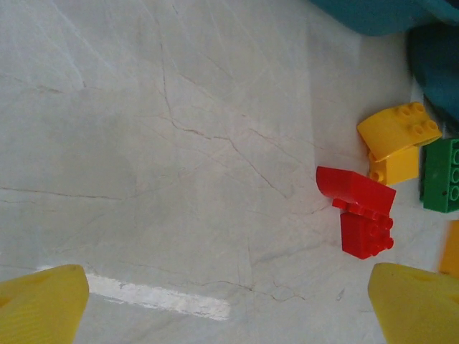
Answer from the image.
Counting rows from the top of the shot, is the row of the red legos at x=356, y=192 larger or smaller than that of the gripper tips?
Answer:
smaller
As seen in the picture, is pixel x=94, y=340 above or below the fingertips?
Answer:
below
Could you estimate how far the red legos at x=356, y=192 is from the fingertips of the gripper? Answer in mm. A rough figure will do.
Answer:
122 mm
